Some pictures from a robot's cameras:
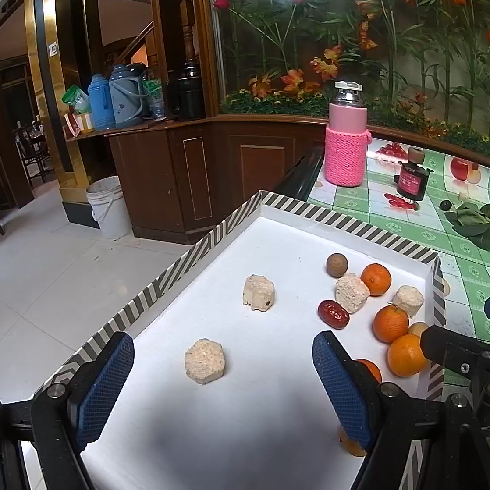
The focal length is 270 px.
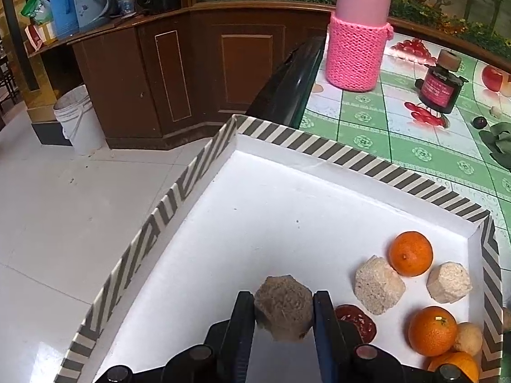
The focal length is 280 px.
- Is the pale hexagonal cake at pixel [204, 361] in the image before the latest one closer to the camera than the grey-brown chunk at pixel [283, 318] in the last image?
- No.
